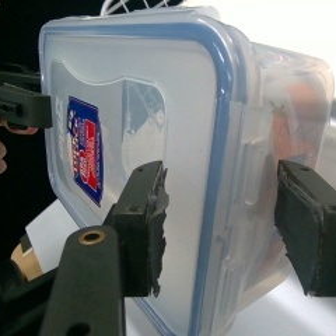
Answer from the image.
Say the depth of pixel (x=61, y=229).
About 52.8 centimeters
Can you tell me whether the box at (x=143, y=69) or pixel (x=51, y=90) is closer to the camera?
The box at (x=143, y=69)
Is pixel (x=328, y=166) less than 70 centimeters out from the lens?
Yes
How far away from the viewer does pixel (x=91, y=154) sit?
About 20.8 centimeters
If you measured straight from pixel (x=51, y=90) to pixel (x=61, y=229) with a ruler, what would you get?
About 33.7 centimeters
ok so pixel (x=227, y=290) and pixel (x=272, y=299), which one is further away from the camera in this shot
Pixel (x=272, y=299)
